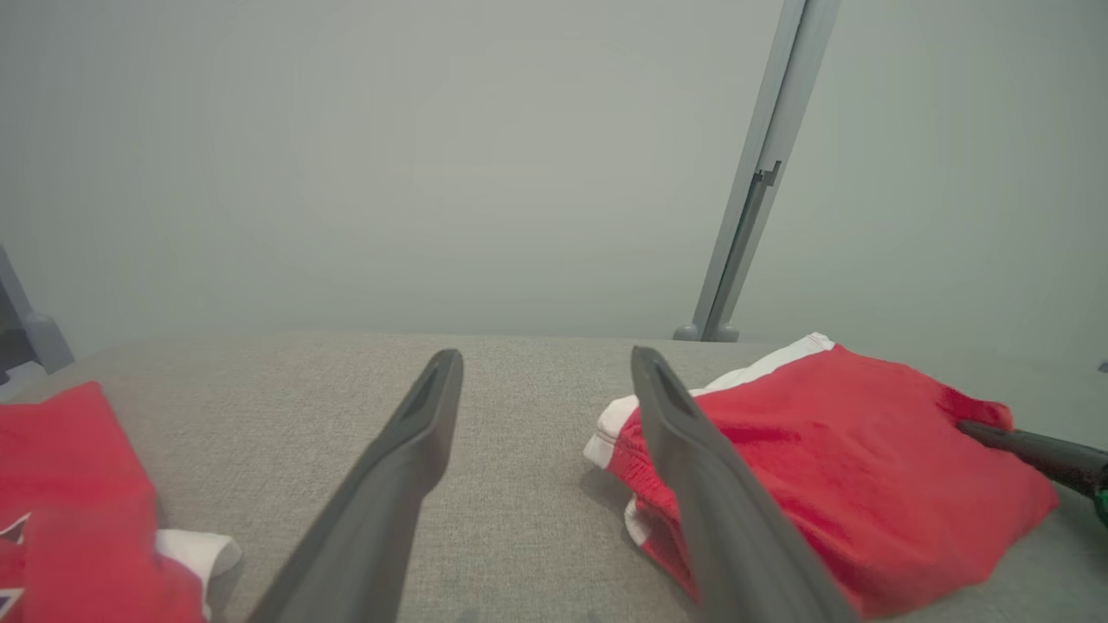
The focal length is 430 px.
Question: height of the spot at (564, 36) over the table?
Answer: Approx. 0.263 metres

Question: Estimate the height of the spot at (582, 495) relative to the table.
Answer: Approx. 0.000 metres

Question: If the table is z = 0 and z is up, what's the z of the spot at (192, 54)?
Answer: Approx. 0.223 metres

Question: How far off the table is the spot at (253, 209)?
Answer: Approx. 0.053 metres

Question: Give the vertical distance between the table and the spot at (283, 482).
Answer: Approx. 0.000 metres

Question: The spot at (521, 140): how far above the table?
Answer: Approx. 0.149 metres

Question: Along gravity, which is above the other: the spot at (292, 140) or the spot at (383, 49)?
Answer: The spot at (383, 49)

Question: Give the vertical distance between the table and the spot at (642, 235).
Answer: Approx. 0.032 metres

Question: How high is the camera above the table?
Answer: Approx. 0.167 metres

